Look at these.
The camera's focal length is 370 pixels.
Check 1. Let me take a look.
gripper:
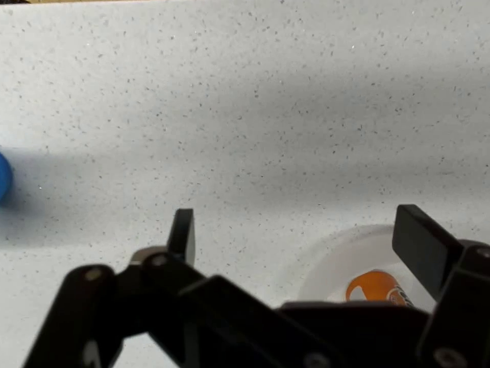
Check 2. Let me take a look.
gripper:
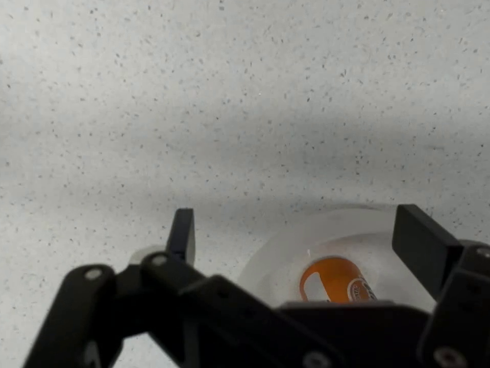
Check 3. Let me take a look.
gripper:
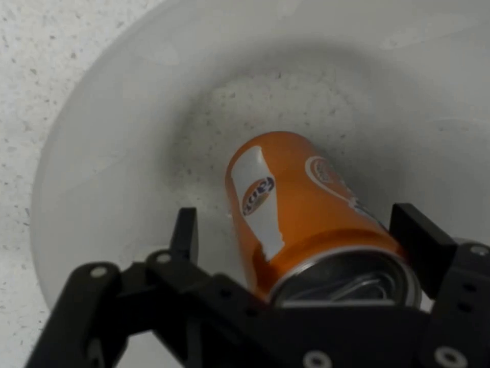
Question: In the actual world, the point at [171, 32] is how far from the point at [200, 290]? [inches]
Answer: about 5 inches

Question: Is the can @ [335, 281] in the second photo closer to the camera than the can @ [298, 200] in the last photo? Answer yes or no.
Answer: no

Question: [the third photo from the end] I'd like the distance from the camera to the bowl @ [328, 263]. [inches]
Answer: about 16 inches

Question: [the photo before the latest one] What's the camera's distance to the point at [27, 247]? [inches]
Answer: about 12 inches

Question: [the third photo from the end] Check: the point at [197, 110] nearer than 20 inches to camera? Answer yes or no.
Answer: yes

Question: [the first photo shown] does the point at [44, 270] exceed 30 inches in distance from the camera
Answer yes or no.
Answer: no

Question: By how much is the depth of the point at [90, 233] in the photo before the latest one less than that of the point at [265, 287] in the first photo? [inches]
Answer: 4 inches

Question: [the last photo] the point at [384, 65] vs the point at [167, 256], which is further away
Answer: the point at [384, 65]

